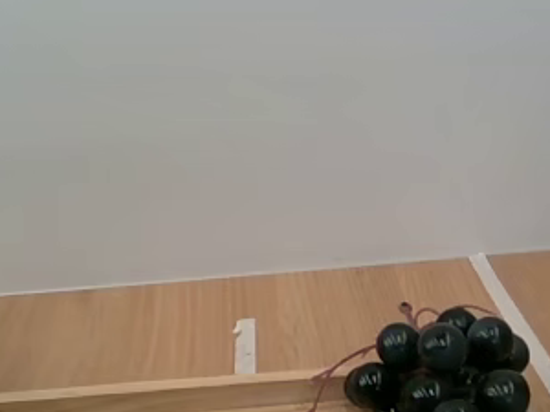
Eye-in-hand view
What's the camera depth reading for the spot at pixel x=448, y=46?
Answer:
approximately 442 millimetres
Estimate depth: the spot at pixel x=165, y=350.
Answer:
approximately 421 millimetres
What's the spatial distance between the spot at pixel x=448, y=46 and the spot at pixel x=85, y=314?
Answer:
approximately 288 millimetres
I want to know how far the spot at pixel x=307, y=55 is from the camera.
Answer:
approximately 443 millimetres
